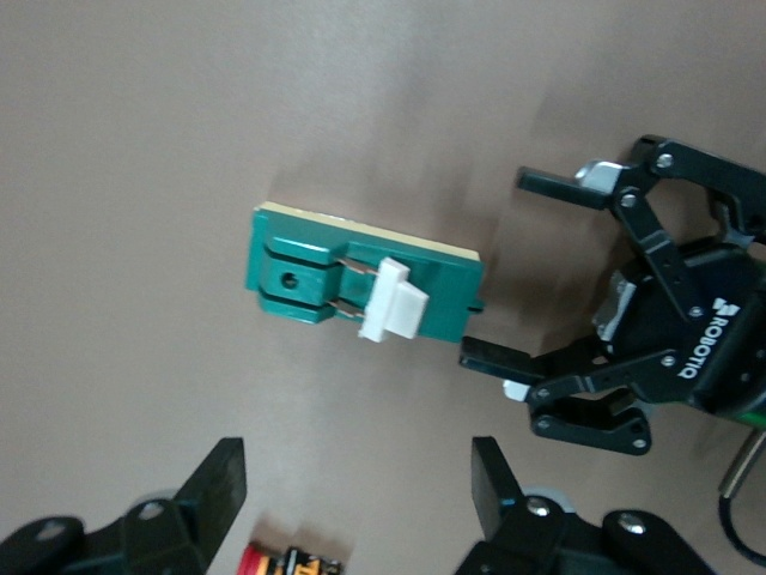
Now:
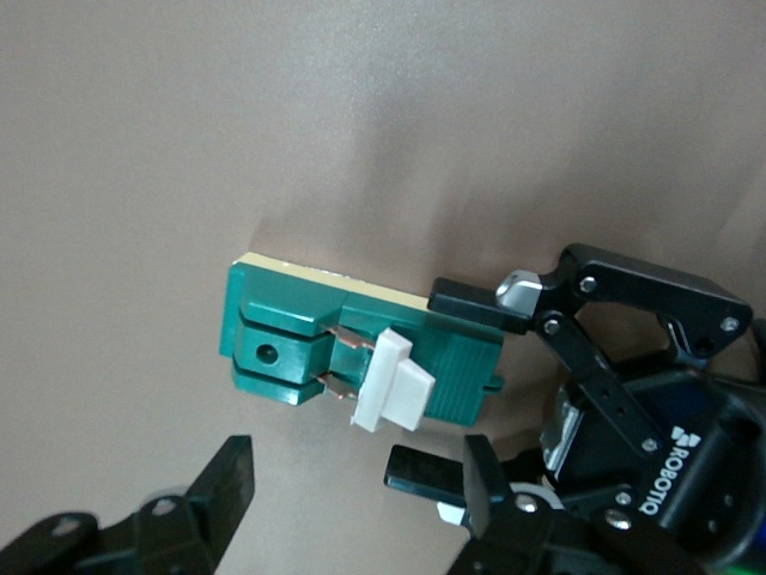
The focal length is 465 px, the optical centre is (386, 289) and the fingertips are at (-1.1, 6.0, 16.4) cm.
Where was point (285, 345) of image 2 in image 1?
[304, 273]
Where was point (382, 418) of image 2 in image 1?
[385, 330]
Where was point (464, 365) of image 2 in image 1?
[452, 288]
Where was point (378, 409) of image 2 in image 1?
[382, 322]
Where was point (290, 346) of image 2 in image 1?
[308, 274]
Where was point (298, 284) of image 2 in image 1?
[312, 225]
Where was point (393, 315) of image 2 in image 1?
[391, 248]
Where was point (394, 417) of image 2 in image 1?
[395, 329]
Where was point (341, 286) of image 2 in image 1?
[347, 227]
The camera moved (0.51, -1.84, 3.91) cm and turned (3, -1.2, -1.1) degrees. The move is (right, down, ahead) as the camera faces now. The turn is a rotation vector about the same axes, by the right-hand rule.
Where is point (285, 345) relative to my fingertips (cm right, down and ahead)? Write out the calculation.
Match in image 1: (304, 273)
Lens distortion: small
Without the rotation = (304, 273) rotated by (-3, 1.2, 1.1) degrees = (314, 296)
Shift in y = 296 - 345 = -49 px
Pixels from centre = 296 - 289 = 7 px
Depth = (focal length * move down - pixels from centre * move ahead) / shift = (465 * (-1.84) - 7 * 3.91) / (-49) = (-855.6 - 27.37) / (-49) = -882.97 / (-49) = 18.0 cm
Right of the camera = (x - centre x) * depth / focal length = (285 - 386) * 18.0 / 465 = -3.9 cm
Down from the camera = (y - centre y) * depth / focal length = (345 - 289) * 18.0 / 465 = 2.2 cm
From the fingertips = (right, down, depth) - fingertips = (-3.9, 2.2, 18.0) - (-1.1, 6.0, 16.4) = (-2.8, -3.8, 1.6) cm
Between the fingers? no
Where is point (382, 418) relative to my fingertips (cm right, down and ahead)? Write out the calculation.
Match in image 1: (385, 330)
Lens distortion: small
Without the rotation = (385, 330) rotated by (-3, 1.2, 1.1) degrees = (394, 355)
Shift in y = 355 - 418 = -63 px
Pixels from centre = 355 - 289 = 66 px
Depth = (focal length * move down - pixels from centre * move ahead) / shift = (465 * (-1.84) - 66 * 3.91) / (-63) = (-855.6 - 258.06) / (-63) = -1113.66 / (-63) = 17.7 cm
Right of the camera = (x - centre x) * depth / focal length = (382 - 386) * 17.7 / 465 = -0.2 cm
Down from the camera = (y - centre y) * depth / focal length = (418 - 289) * 17.7 / 465 = 4.9 cm
From the fingertips = (right, down, depth) - fingertips = (-0.2, 4.9, 17.7) - (-1.1, 6.0, 16.4) = (0.9, -1.1, 1.3) cm
Between the fingers? maybe
